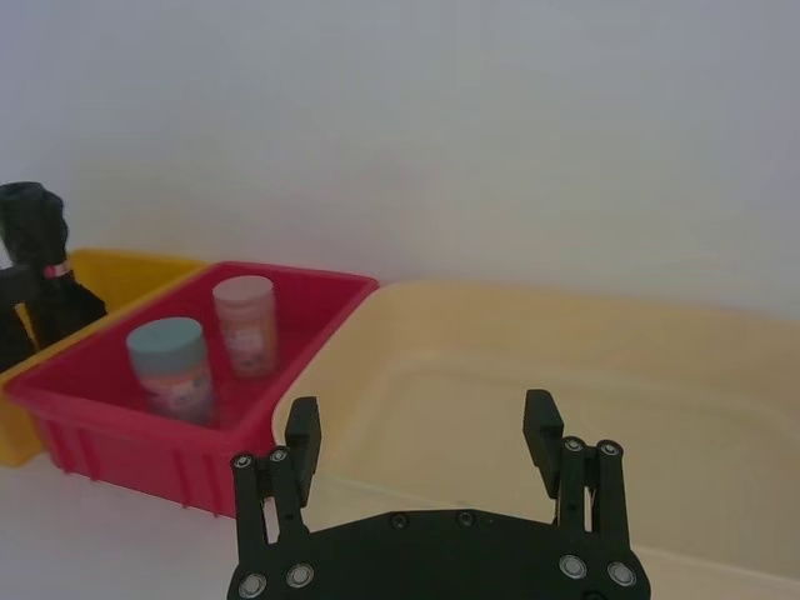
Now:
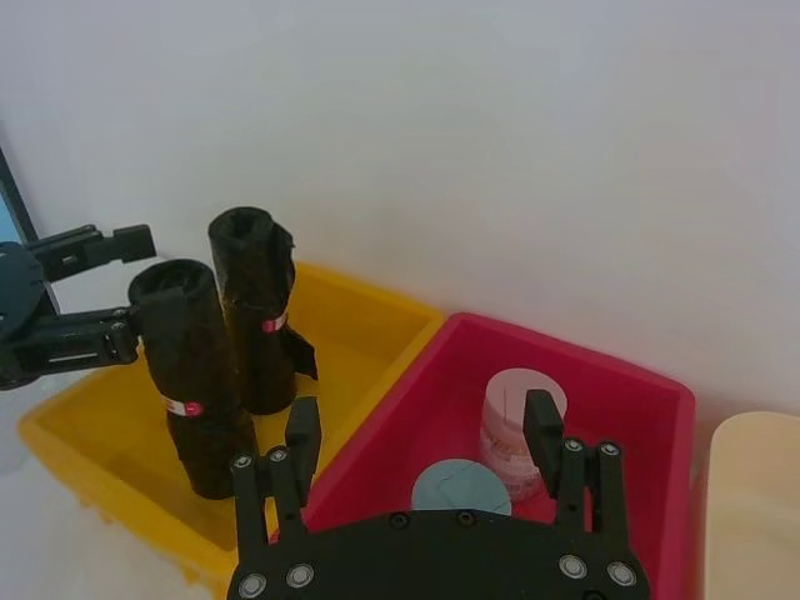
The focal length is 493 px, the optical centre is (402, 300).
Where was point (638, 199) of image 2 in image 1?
[310, 151]
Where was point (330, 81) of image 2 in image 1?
[100, 100]
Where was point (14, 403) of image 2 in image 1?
out of view
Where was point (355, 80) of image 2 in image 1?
[117, 97]
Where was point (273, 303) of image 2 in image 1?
[50, 252]
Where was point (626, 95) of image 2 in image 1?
[282, 82]
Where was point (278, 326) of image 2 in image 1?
[58, 274]
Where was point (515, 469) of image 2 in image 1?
[242, 344]
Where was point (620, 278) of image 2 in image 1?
[318, 211]
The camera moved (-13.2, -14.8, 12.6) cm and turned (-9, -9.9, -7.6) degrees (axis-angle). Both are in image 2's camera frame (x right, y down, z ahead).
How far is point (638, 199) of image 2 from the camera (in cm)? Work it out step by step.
Same point in image 1: (310, 151)
Lens distortion: small
Without the rotation = (310, 151) rotated by (9, 9.9, 7.6) degrees = (420, 58)
Disparity in x = 420 − 638 = -218 px
Pixels from centre = 420 − 402 = 18 px
Depth = (focal length × move right − pixels from centre × move ahead) ÷ disparity = (493 × (-13.2) − 18 × 12.6) ÷ (-218) = (-6507.6 − 226.8) ÷ (-218) = -6734.4 ÷ (-218) = 30.9 cm
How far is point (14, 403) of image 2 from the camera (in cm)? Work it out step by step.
Same point in image 1: out of view, so can't triangulate
Estimated depth ≈ 39.5 cm
